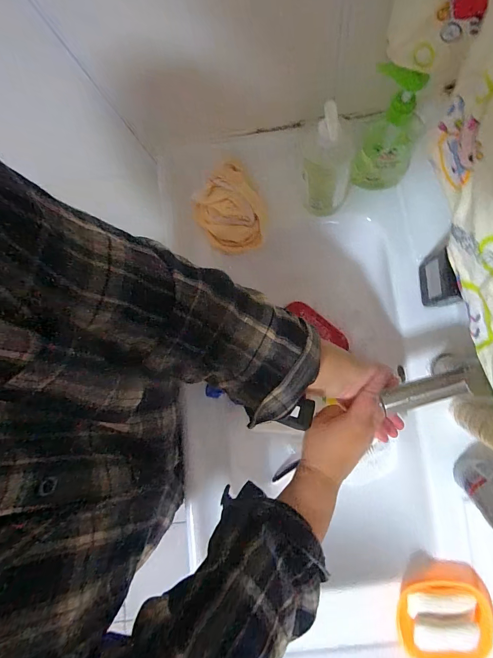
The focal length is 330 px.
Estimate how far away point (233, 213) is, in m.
0.494
